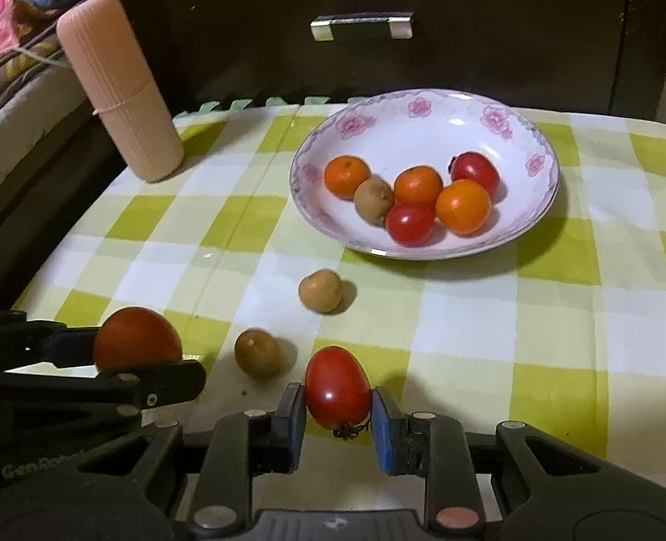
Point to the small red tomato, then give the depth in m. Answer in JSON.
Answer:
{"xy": [338, 384], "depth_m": 0.135}

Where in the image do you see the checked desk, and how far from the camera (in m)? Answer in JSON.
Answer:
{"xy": [581, 313], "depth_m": 0.205}

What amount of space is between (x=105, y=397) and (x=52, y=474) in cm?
5.0

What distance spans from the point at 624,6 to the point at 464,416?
0.332 meters

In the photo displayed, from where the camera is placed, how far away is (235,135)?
1.276 ft

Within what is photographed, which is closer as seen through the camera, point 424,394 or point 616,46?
point 424,394

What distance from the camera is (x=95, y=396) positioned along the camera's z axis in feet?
0.320

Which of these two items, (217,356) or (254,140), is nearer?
(217,356)

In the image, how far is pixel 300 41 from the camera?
1.171 ft

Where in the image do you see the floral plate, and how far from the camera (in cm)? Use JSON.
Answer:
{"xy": [525, 136], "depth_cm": 26.7}

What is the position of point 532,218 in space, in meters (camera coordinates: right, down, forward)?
(0.112, -0.031, 0.212)

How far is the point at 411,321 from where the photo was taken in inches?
9.00

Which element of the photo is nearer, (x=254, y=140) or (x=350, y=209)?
(x=350, y=209)

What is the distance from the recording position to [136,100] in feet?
0.983

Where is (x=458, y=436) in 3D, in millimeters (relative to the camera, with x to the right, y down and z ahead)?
(28, 37, 84)

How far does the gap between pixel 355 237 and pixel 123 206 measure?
243 millimetres

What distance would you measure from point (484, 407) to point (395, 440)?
11.1cm

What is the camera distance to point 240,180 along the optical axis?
34.2 centimetres

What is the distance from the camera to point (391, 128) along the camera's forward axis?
323 millimetres

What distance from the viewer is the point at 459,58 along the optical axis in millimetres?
319
